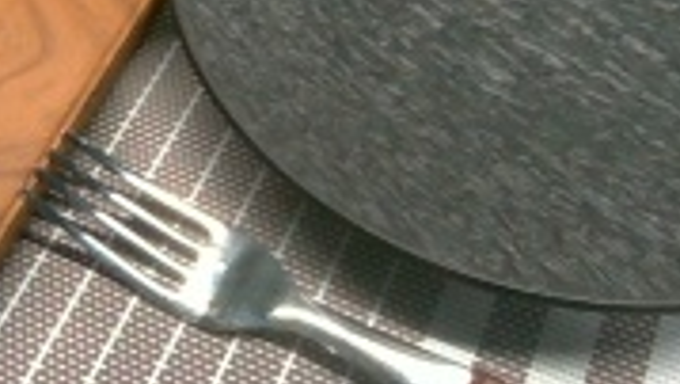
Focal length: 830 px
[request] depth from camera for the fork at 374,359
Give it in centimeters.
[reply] 17.9 centimeters
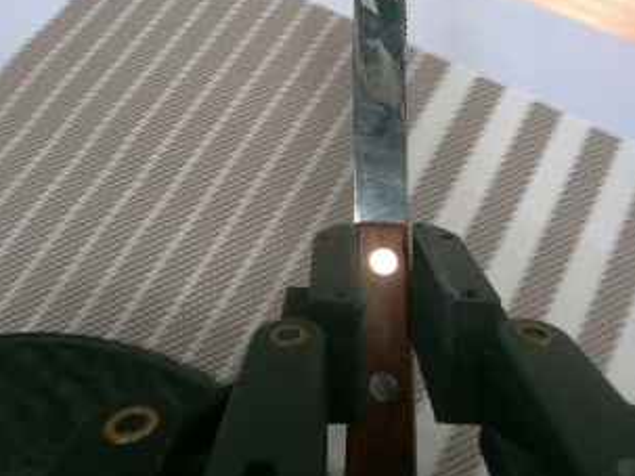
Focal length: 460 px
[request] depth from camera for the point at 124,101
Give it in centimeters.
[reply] 17.6 centimeters
